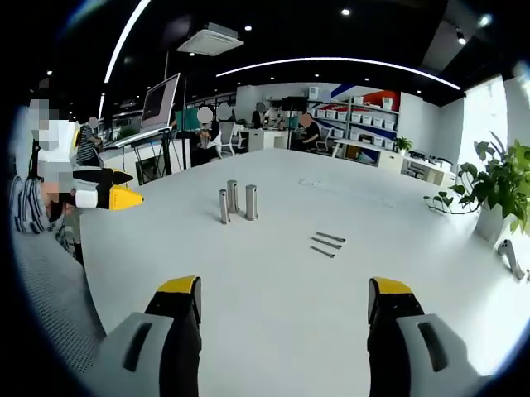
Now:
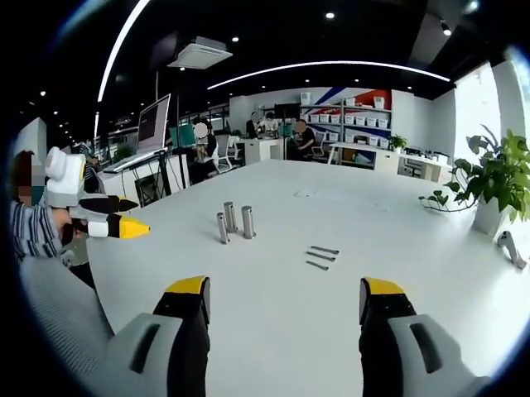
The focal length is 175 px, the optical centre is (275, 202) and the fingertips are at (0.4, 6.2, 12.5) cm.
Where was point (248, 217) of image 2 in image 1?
[251, 197]
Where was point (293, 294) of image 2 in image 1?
[297, 280]
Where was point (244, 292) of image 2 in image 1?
[244, 276]
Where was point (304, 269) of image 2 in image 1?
[308, 255]
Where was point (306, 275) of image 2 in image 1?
[311, 262]
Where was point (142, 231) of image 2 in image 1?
[134, 202]
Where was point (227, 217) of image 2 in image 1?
[229, 195]
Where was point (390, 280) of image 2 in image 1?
[398, 280]
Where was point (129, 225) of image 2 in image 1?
[120, 194]
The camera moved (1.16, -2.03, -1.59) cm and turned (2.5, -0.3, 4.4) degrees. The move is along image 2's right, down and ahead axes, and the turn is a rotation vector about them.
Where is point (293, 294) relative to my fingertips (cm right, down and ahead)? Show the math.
Match in image 1: (297, 280)
Lens distortion: small
With the camera's turn undone = (297, 280) rotated by (-2.5, 0.3, -4.4) degrees = (305, 287)
Parallax in x = 305 − 293 = 12 px
Pixels from centre = 305 − 275 = 30 px
Depth = (focal length × move right − pixels from centre × move ahead) ÷ parallax = (175 × 1.16 − 30 × (-1.59)) ÷ 12 = (203 − (-47.7)) ÷ 12 = 250.7 ÷ 12 = 20.9 cm
Right of the camera ≈ 2.3 cm
Down from the camera ≈ 12.2 cm
Offset = (right, down, depth) − fingertips = (2.3, 12.2, 20.9) − (0.4, 6.2, 12.5) = (1.9, 6.0, 8.4) cm
Would the fingertips close on that exact spot? no
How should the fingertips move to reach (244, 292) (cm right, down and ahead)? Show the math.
Match in image 1: (244, 276)
Lens distortion: too large to triangulate
Estimated depth ≈ 21.9 cm
Right of the camera ≈ -4.4 cm
Down from the camera ≈ 12.6 cm
Offset = (right, down, depth) − fingertips = (-4.4, 12.6, 21.9) − (0.4, 6.2, 12.5) = (-4.8, 6.4, 9.4) cm
Would the fingertips close on that exact spot? no
